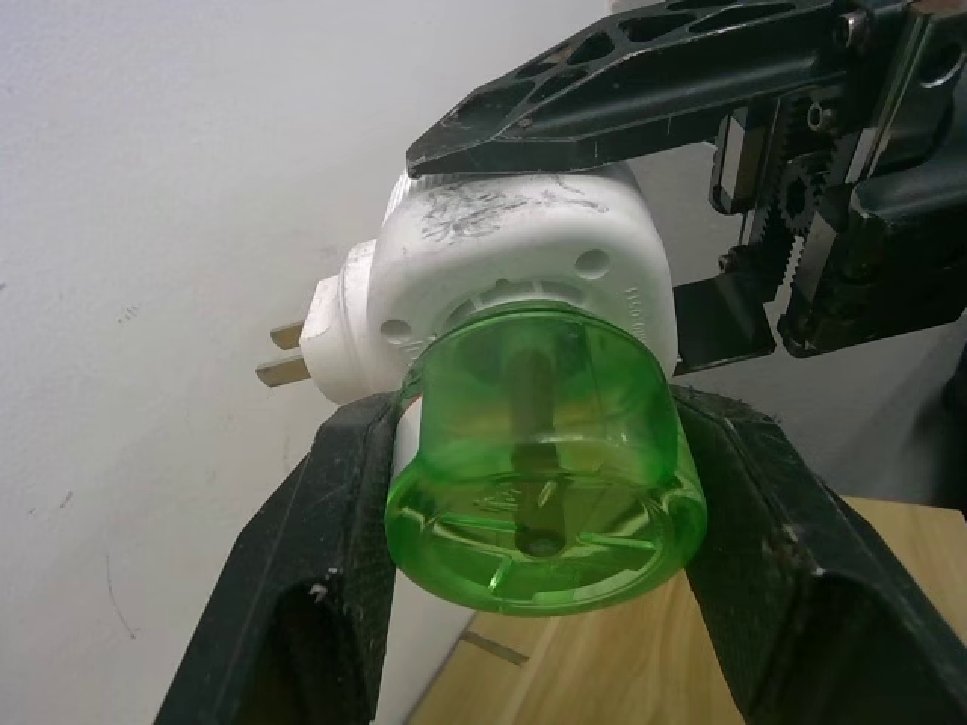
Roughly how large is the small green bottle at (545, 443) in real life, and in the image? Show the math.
Real size ≈ 4.3 cm
Opposite edges: (545, 304), (545, 615)
Apparent size = 615 - 304 = 311 px
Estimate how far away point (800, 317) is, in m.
0.113
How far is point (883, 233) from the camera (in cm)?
9.2
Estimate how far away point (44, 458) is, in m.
0.161
